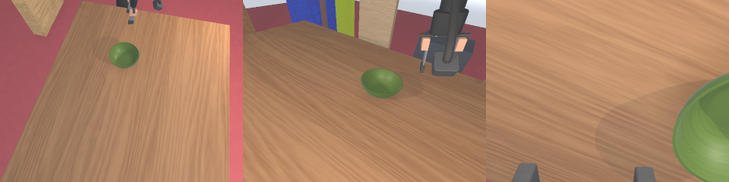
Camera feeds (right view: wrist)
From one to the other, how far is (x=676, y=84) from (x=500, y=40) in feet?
0.676

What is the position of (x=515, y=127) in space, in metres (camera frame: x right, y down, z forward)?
(-0.138, 0.055, 0.324)

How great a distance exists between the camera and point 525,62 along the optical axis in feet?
0.849

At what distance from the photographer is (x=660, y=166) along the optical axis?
316 mm

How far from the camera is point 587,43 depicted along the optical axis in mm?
232

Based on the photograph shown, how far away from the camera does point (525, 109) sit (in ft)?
0.987

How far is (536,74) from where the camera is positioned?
266 millimetres

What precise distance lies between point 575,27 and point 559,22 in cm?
1.7

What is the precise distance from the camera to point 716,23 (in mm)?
201

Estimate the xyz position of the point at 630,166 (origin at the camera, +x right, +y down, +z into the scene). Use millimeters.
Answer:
(34, 113, 327)

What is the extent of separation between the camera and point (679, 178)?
1.059 ft

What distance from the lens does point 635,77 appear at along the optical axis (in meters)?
0.245

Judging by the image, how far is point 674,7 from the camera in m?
0.200

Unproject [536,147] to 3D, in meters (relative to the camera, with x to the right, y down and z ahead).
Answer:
(-0.113, 0.089, 0.341)
